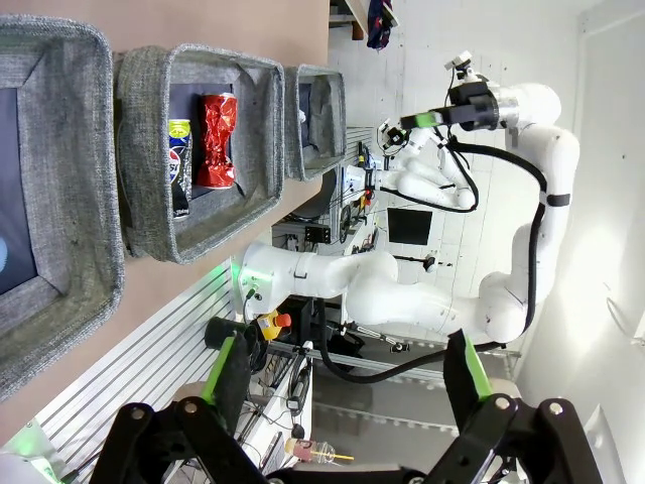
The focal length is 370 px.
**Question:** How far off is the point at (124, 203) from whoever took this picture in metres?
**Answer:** 0.33 m.

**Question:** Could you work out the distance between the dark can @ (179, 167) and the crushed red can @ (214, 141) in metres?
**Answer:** 0.09 m.

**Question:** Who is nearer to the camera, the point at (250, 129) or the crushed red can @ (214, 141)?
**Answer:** The crushed red can @ (214, 141).

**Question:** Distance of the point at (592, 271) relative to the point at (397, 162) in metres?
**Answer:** 1.85 m.

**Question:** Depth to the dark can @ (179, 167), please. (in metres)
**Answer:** 0.37 m.

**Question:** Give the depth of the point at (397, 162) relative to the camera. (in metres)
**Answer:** 2.11 m.

